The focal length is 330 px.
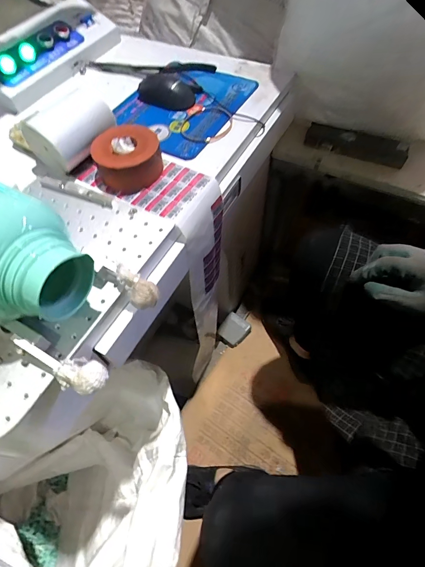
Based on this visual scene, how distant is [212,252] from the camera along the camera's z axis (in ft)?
1.86

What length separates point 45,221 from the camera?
321 millimetres

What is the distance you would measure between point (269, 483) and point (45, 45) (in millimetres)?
844

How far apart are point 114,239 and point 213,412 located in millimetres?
585

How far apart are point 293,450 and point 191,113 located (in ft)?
2.56

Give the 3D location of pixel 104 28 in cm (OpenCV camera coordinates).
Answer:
(-24.2, -57.3, 73.5)

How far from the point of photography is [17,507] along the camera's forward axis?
2.736ft

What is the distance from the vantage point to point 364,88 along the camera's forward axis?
2.064ft

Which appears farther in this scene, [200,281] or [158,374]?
[158,374]

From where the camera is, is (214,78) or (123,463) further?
(123,463)

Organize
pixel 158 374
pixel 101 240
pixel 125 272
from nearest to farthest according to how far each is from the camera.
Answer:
1. pixel 125 272
2. pixel 101 240
3. pixel 158 374

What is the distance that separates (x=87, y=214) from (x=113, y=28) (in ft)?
1.84

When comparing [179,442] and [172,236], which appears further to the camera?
[179,442]

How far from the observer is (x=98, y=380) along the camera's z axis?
32.7cm

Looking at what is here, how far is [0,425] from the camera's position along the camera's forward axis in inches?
12.56

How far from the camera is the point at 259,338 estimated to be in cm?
95.1

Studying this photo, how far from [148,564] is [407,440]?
45.4 cm

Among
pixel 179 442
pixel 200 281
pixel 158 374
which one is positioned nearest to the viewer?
pixel 200 281

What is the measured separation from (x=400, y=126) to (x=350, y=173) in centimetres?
12.0

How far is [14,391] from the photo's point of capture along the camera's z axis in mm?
337

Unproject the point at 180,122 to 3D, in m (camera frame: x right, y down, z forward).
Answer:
(-0.057, -0.285, 0.581)

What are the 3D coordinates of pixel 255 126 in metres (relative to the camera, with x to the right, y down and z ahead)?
(0.076, -0.279, 0.584)

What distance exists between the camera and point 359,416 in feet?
1.90
